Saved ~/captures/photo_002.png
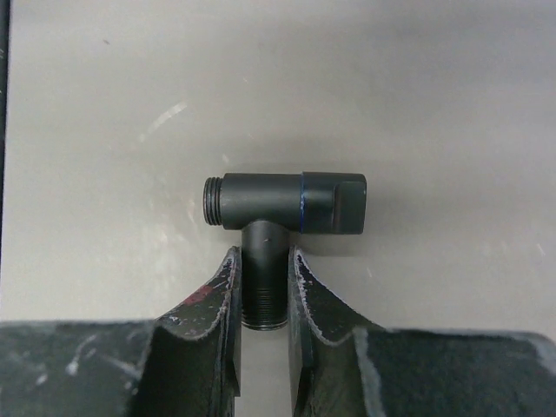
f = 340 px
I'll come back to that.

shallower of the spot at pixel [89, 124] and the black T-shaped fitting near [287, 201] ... the black T-shaped fitting near [287, 201]
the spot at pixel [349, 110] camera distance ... 0.164 m
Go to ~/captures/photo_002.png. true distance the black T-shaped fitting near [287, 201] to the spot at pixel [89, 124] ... 0.100 m
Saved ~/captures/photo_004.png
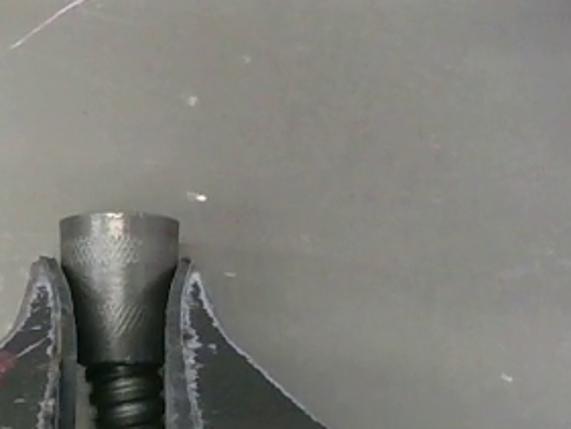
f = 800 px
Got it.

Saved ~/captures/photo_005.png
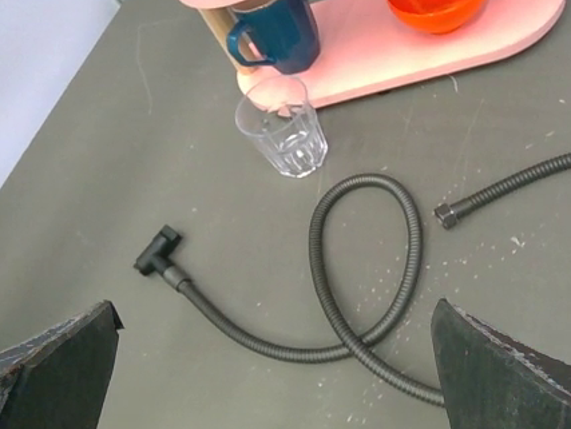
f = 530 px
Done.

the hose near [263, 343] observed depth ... 0.512 m
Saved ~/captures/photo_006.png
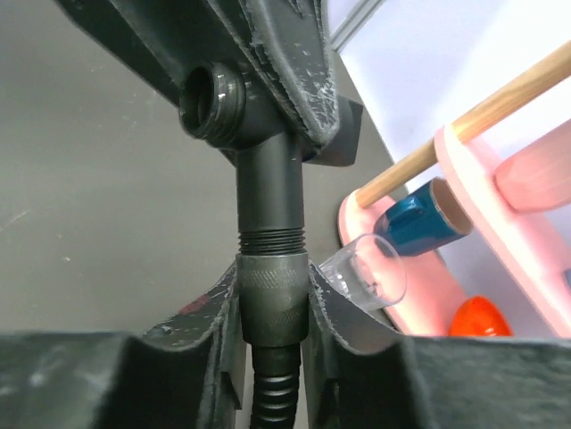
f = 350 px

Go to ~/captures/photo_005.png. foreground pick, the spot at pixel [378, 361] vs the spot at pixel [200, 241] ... the spot at pixel [378, 361]
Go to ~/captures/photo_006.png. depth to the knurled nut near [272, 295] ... 0.104 m
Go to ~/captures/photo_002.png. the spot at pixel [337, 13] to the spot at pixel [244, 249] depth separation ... 0.029 m
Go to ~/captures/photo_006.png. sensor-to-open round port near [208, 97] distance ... 0.093 m
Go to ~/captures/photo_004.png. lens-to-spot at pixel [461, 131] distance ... 0.183 m
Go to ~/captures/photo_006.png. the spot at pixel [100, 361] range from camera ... 0.032 m
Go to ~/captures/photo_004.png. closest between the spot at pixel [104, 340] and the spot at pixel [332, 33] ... the spot at pixel [104, 340]
